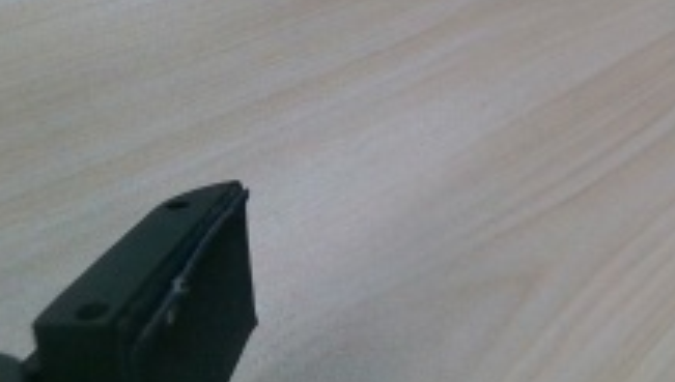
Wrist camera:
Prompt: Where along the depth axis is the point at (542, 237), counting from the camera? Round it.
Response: ~17cm

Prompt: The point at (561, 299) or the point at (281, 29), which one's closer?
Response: the point at (561, 299)

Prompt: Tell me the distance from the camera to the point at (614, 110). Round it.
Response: ~19cm

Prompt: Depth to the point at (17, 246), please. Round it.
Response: ~15cm

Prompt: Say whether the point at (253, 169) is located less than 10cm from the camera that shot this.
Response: nope

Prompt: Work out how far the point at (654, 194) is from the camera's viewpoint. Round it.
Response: ~18cm

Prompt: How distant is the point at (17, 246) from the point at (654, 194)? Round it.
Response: ~16cm

